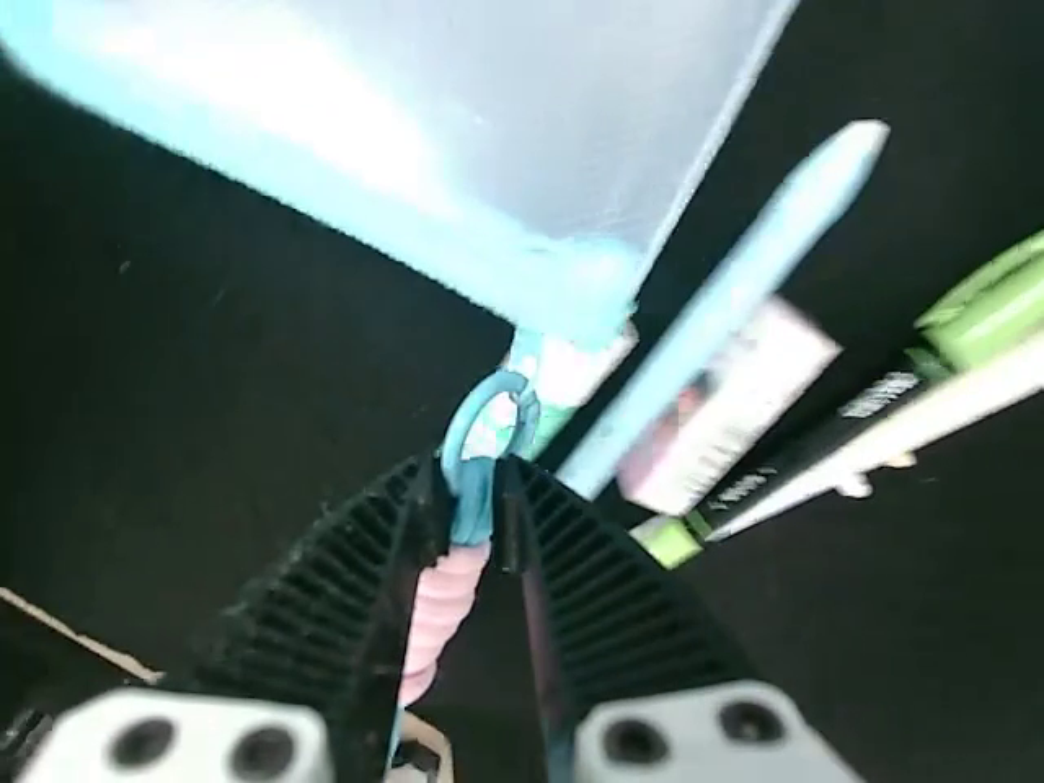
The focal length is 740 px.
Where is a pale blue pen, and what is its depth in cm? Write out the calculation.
Location: (821, 188)
Endpoints: (704, 286), (745, 322)
Apparent size = sqrt((745 - 704)^2 + (322 - 286)^2) = 55 px
Actual size: about 1.3 cm
Distance from the camera = focal length * actual size / apparent size = 740 * 1.3 / 55 = 17.5 cm
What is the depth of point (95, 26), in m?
0.16
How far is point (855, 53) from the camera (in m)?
0.15
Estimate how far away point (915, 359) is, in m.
0.18
